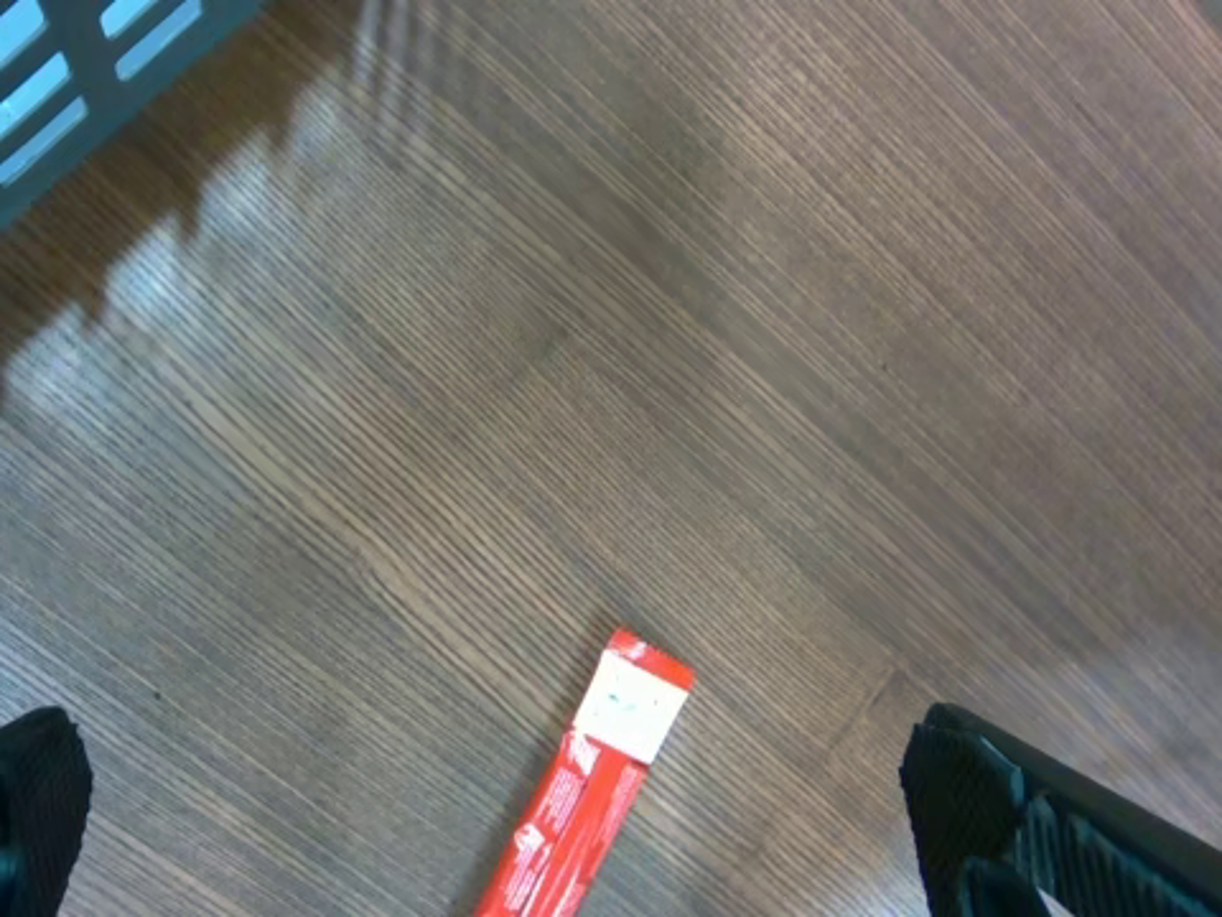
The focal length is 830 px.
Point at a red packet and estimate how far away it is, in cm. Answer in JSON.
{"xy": [637, 691], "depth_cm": 25.8}
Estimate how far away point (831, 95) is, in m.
0.29
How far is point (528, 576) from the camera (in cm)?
25.8
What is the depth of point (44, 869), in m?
0.09
